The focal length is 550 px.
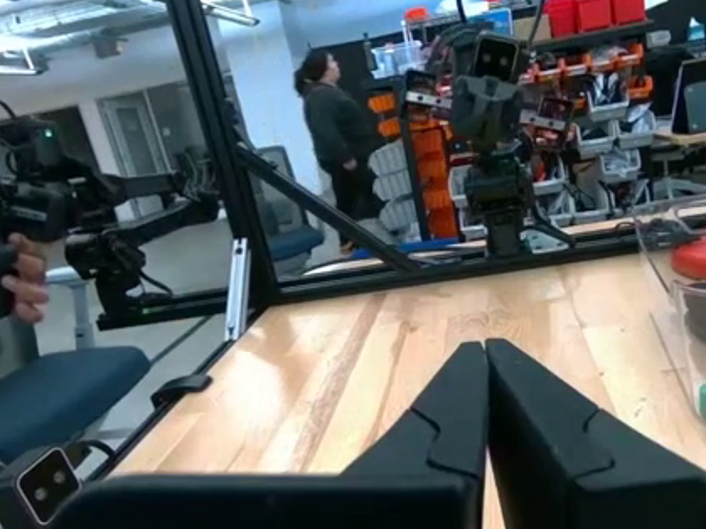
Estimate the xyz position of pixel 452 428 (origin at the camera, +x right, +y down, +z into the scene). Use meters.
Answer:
(0.012, 0.021, 0.067)

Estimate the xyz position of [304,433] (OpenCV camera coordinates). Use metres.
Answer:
(-0.040, 0.144, 0.473)

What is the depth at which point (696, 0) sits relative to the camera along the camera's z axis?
4002 mm

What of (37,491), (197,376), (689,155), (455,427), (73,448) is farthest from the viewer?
(689,155)

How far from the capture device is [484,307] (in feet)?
2.094

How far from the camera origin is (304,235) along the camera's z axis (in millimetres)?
3517

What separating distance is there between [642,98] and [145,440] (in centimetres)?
222.4

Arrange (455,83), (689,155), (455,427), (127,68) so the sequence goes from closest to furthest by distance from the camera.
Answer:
(455,427), (455,83), (689,155), (127,68)

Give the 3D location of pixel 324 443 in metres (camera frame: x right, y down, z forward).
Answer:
(-0.022, 0.146, 0.450)

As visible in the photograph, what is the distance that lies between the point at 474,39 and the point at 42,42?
5.420 m

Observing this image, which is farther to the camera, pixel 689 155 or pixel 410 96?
pixel 689 155

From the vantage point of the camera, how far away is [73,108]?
16.767ft

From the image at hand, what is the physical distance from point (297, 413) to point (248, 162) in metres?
0.394

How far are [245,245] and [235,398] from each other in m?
0.285

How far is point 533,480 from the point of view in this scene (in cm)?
6.9

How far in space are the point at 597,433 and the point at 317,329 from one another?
64.4cm

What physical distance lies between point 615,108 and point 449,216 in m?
0.982

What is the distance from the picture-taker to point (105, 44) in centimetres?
497.0

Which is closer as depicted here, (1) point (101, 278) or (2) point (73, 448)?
(2) point (73, 448)

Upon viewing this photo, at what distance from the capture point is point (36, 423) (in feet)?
4.504

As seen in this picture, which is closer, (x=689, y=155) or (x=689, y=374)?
(x=689, y=374)

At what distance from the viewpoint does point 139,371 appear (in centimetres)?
167.7

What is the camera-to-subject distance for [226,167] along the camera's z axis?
0.780m
